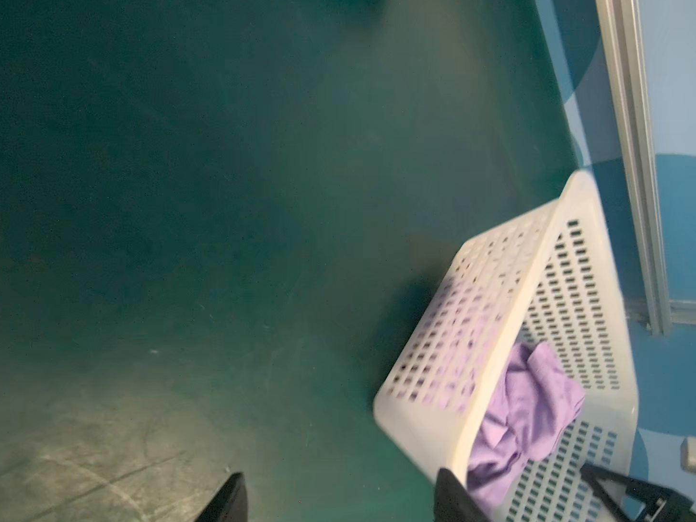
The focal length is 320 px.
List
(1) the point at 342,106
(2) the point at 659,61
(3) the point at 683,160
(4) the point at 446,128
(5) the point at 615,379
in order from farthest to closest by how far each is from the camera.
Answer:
1. (3) the point at 683,160
2. (2) the point at 659,61
3. (5) the point at 615,379
4. (4) the point at 446,128
5. (1) the point at 342,106

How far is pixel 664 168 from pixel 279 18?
0.610 m

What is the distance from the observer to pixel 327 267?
22.6cm

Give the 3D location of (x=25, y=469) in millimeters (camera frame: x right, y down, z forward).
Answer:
(-136, 82, 125)

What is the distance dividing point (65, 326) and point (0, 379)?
2.7 centimetres

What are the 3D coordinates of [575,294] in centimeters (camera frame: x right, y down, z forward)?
(24.1, 3.5, 34.4)

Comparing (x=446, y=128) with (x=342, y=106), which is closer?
(x=342, y=106)

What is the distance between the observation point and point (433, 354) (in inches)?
9.42

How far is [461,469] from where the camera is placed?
16.5 cm

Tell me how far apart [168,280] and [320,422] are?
13.6 centimetres

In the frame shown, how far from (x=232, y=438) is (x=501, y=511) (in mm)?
356

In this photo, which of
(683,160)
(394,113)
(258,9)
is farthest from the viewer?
(683,160)

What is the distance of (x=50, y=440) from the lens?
0.429ft

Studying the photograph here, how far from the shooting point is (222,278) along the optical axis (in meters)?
0.179

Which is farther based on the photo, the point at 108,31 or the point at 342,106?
the point at 342,106

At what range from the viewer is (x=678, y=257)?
2.047ft

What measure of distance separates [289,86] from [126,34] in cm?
8.4

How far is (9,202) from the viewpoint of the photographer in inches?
5.00

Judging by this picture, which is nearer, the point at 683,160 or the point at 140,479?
the point at 140,479

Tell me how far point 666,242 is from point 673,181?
0.146 metres

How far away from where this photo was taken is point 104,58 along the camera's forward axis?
0.148 meters

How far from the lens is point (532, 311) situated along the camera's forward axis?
38.2 cm

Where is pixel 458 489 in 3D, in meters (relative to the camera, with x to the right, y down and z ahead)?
(0.028, 0.054, 0.077)
